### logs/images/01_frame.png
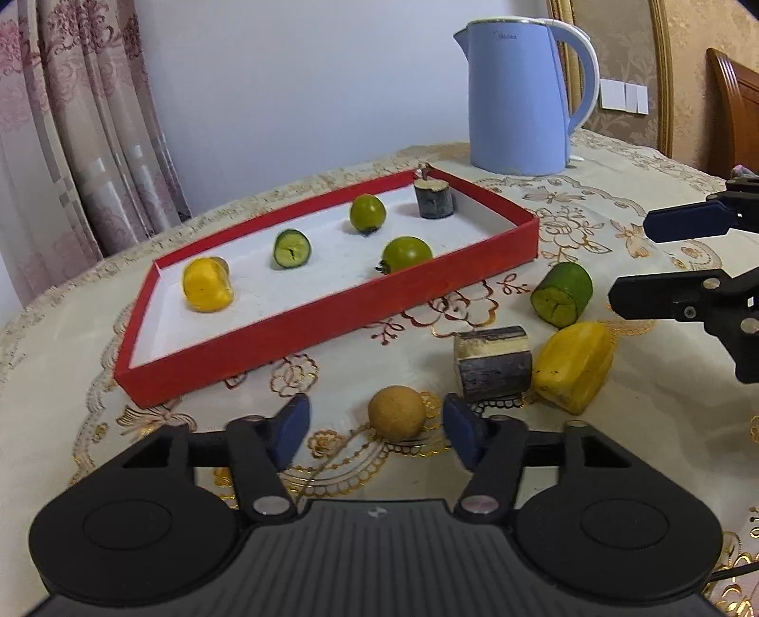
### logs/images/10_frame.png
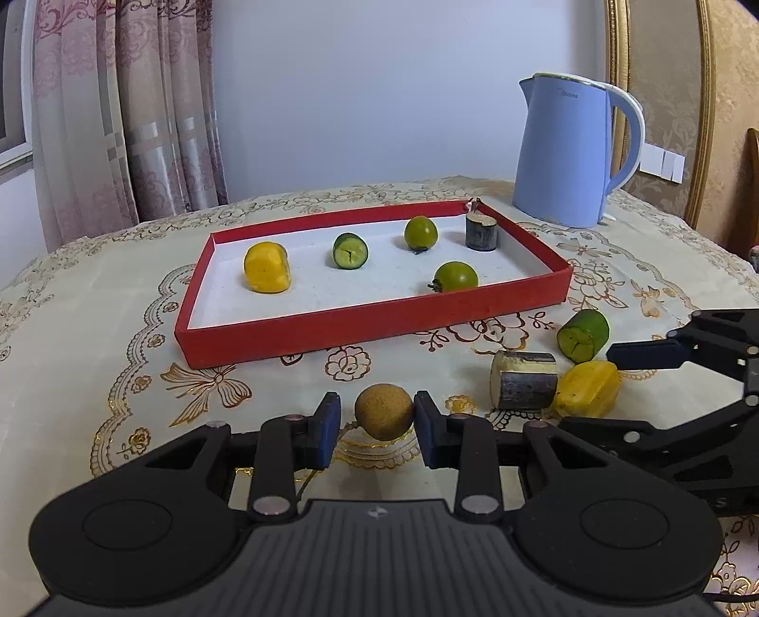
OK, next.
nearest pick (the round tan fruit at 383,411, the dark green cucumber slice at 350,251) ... The round tan fruit
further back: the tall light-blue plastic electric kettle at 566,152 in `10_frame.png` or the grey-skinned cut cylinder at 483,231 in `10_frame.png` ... The tall light-blue plastic electric kettle
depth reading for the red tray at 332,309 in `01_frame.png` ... 207 mm
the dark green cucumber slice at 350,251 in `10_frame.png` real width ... 34 mm
